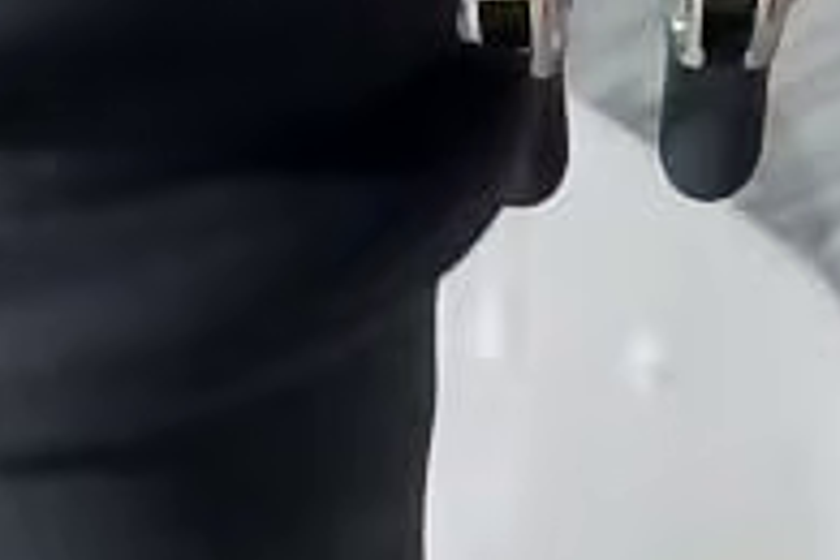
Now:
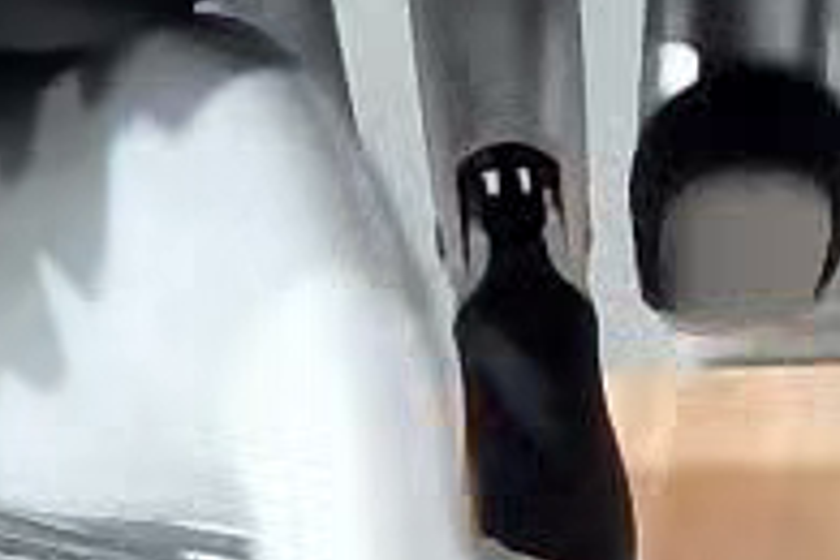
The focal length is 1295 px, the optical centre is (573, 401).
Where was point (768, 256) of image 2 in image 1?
moved
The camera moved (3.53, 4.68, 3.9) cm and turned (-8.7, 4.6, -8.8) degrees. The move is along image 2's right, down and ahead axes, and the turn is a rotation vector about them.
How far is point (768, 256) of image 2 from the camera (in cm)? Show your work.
In image 1: it moved, so can't triangulate
Depth ≈ 11.5 cm
